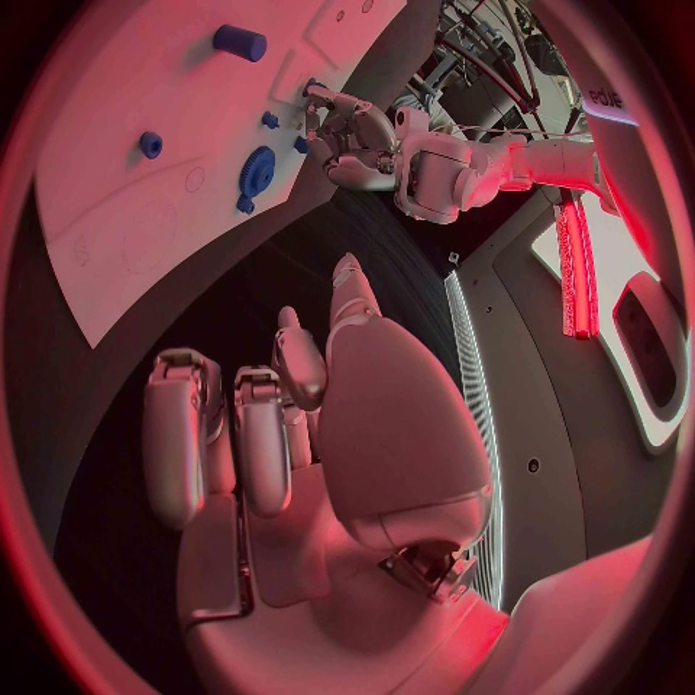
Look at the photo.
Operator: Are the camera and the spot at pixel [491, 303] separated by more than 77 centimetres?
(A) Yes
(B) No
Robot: (A)
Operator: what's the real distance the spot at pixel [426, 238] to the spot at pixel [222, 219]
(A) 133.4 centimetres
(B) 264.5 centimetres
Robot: (B)
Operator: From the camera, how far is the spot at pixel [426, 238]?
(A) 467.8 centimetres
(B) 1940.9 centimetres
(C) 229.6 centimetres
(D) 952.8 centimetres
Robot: (C)
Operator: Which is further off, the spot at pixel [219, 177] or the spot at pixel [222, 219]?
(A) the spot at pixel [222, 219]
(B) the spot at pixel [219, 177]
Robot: (A)
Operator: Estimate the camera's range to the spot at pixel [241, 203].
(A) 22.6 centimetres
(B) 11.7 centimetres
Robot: (A)
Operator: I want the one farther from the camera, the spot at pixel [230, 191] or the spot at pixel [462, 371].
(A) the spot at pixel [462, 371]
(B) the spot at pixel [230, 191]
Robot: (A)
